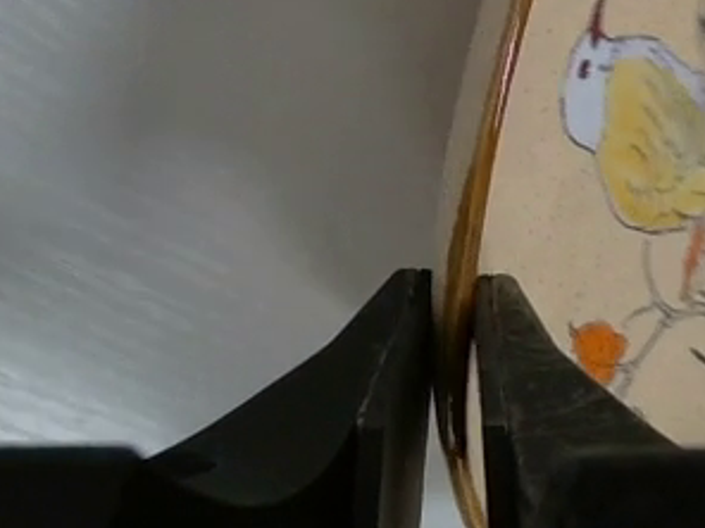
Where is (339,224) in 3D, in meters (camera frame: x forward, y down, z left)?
(0.180, -0.008, 0.002)

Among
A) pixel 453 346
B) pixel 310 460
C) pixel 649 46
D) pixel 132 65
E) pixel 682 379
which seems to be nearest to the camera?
pixel 310 460

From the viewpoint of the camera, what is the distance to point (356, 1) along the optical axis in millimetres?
163

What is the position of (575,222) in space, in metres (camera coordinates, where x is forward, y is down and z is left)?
(0.174, -0.008, -0.043)

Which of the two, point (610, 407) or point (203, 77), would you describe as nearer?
point (610, 407)

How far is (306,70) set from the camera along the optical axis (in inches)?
6.45

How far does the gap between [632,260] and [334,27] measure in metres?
0.077

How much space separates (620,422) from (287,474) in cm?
3.1

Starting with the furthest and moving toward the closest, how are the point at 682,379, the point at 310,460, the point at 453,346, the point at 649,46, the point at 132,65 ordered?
1. the point at 682,379
2. the point at 649,46
3. the point at 132,65
4. the point at 453,346
5. the point at 310,460

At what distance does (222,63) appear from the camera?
15.6 cm

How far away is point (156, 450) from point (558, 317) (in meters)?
0.077

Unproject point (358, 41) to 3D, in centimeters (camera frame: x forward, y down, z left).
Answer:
(16.7, -4.0, -0.1)

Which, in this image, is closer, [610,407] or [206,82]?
[610,407]

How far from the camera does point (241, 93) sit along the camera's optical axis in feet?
0.524

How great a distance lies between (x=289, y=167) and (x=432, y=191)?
3.3 centimetres

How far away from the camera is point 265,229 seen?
172mm

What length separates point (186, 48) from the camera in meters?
0.152

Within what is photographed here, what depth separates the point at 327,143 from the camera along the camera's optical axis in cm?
17.2

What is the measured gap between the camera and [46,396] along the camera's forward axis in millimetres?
162

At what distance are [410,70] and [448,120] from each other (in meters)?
0.015

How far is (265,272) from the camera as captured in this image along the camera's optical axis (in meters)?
0.175

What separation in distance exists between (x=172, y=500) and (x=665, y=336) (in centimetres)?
17.4

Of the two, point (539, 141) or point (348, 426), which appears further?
point (539, 141)
